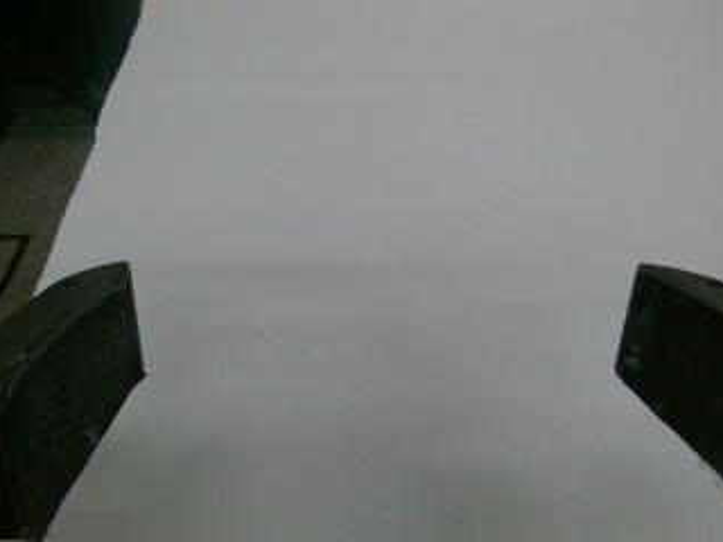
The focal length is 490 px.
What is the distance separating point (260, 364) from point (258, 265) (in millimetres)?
44

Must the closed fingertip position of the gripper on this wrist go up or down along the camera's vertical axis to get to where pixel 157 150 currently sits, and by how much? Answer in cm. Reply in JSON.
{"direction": "up", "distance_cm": 6.1}

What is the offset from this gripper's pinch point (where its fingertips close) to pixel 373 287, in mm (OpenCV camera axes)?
(2, 5, 79)

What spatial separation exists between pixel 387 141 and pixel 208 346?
138 mm

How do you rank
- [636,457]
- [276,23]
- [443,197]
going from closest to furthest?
[636,457], [443,197], [276,23]

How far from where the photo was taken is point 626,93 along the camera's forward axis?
0.951 ft

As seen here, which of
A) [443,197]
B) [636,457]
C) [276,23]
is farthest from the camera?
[276,23]

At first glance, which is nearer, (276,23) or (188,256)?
(188,256)

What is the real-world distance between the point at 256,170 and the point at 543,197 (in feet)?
0.436

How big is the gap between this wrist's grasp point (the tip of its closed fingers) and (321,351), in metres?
0.068

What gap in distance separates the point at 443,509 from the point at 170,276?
0.415 ft

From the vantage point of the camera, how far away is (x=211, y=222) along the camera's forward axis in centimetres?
20.6

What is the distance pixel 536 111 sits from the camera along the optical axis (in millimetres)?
272

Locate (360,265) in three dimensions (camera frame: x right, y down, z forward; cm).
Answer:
(-0.1, -0.2, 19.7)

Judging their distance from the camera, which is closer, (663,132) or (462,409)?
(462,409)

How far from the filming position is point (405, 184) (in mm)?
229

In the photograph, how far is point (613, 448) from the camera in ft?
0.520

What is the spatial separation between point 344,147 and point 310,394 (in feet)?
0.425

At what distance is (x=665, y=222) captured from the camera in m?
0.224

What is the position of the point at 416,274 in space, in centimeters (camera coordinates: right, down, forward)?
(2.2, 0.1, 19.7)

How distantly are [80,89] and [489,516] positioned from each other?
1141 millimetres

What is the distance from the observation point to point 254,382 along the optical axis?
0.534 ft

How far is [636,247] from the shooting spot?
214 mm

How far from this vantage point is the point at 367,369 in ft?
0.556

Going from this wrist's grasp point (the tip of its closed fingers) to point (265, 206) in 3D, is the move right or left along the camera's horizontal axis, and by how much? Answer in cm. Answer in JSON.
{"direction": "left", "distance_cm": 4.5}

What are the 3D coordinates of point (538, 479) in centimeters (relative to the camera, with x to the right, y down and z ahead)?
(5.3, 6.3, 15.1)

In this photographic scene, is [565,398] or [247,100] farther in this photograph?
[247,100]
